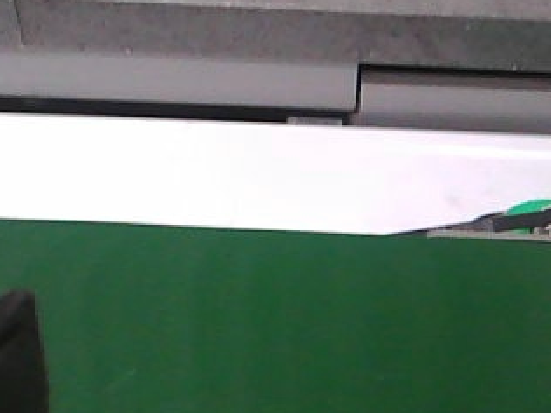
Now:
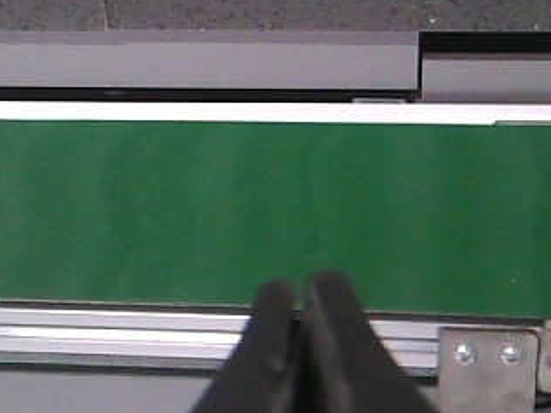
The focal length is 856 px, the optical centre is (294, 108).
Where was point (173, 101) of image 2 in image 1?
[97, 109]
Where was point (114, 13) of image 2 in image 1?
[29, 30]
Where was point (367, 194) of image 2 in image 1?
[292, 346]
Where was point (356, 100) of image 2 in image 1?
[290, 120]
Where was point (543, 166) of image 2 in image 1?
[472, 304]
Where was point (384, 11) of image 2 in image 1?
[322, 41]
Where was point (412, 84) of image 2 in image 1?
[350, 105]
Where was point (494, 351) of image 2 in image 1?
out of view
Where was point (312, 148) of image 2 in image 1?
[239, 270]
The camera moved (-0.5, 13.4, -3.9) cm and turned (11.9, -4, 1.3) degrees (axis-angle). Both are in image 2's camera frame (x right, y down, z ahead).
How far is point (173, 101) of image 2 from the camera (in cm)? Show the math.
Same point in image 1: (97, 109)
Lens distortion: small
Corrected for the turn = (97, 109) rotated by (-11.9, 4, -1.3) degrees = (158, 292)
Disparity in y = 292 - 101 = 191 px
Pixels from centre = 292 - 108 = 184 px
Depth = (focal length * move down - pixels from centre * move ahead) / disparity = (856 * 13.4 - 184 * (-3.9)) / 191 = (11470.4 - (-717.6)) / 191 = 12188 / 191 = 63.8 cm
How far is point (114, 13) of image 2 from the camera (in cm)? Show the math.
Same point in image 1: (29, 30)
Lens distortion: small
Corrected for the turn = (29, 30) rotated by (-11.9, 4, -1.3) degrees = (93, 214)
Disparity in y = 214 - 13 = 201 px
Pixels from centre = 214 - 108 = 106 px
Depth = (focal length * move down - pixels from centre * move ahead) / disparity = (856 * 13.4 - 106 * (-3.9)) / 201 = (11470.4 - (-413.4)) / 201 = 11883.8 / 201 = 59.1 cm
